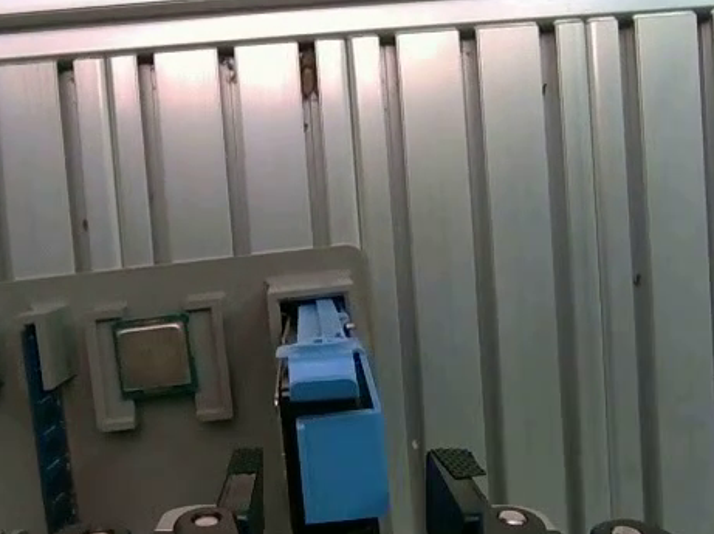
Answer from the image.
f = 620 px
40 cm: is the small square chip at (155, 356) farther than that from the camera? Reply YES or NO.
NO.

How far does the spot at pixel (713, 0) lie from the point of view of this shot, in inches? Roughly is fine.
12 in, roughly.

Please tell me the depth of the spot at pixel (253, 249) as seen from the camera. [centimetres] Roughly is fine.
Depth: 30 cm.

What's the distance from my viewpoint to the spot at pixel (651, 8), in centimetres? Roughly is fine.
Close to 31 cm.

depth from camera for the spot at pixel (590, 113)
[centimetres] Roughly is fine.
I'd estimate 32 cm.

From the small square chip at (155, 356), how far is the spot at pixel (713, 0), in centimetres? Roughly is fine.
They're about 32 cm apart.

